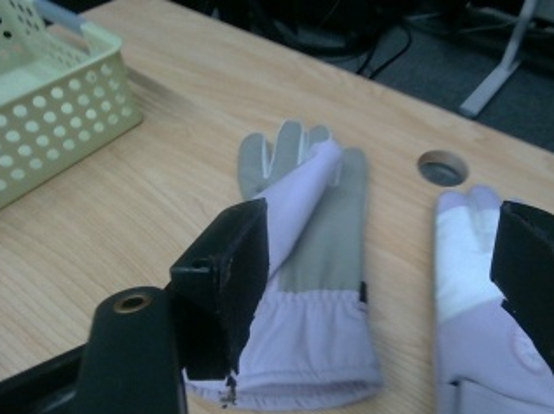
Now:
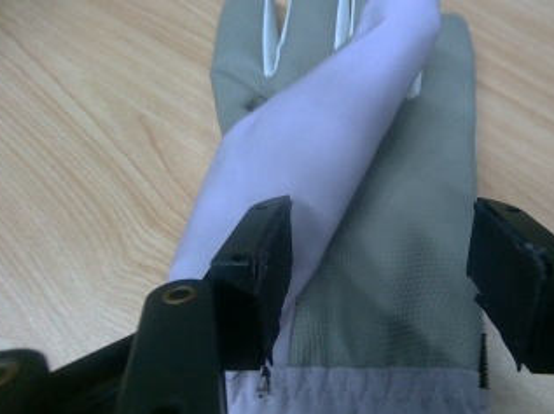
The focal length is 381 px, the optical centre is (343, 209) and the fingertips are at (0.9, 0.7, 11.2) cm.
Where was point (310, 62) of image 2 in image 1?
[286, 171]
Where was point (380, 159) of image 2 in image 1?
[316, 213]
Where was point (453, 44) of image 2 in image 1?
[355, 162]
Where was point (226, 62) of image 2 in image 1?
[245, 171]
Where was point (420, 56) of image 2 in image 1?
[332, 168]
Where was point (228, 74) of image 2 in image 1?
[247, 177]
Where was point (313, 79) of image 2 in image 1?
[288, 177]
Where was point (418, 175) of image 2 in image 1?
[334, 217]
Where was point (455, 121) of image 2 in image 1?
[354, 196]
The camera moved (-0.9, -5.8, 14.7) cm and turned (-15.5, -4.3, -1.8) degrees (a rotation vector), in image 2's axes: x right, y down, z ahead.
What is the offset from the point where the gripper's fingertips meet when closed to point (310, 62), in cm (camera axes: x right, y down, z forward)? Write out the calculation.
Same point in image 1: (286, 171)
Lens distortion: small
With the camera's turn undone = (286, 171) rotated by (15.5, 4.3, 1.8) degrees = (315, 61)
Shift in x = 315 - 310 = 5 px, too small to triangulate
Depth: about 15.8 cm
Right of the camera = (x - centre x) * depth / focal length = (310 - 343) * 15.8 / 381 = -1.4 cm
Down from the camera = (y - centre y) * depth / focal length = (62 - 209) * 15.8 / 381 = -6.1 cm
From the fingertips = (right, down, depth) - fingertips = (-1.4, -6.1, 15.8) - (0.9, 0.7, 11.2) = (-2.3, -6.8, 4.6) cm
Is that point where the fingertips would close? no
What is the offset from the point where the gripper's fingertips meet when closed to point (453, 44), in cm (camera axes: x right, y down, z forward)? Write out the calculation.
Same point in image 1: (355, 162)
Lens distortion: small
With the camera's turn undone = (355, 162) rotated by (15.5, 4.3, 1.8) degrees = (389, 51)
Shift in x = 389 - 453 = -64 px
Pixels from centre = 389 - 343 = 46 px
Depth = (focal length * move right - pixels from centre * move ahead) / shift = (381 * (-0.9) - 46 * 14.7) / (-64) = (-342.9 - 676.2) / (-64) = -1019.1 / (-64) = 15.9 cm
Right of the camera = (x - centre x) * depth / focal length = (453 - 343) * 15.9 / 381 = 4.6 cm
Down from the camera = (y - centre y) * depth / focal length = (44 - 209) * 15.9 / 381 = -6.9 cm
From the fingertips = (right, down, depth) - fingertips = (4.6, -6.9, 15.9) - (0.9, 0.7, 11.2) = (3.7, -7.6, 4.7) cm
Is that point where the fingertips would close? no
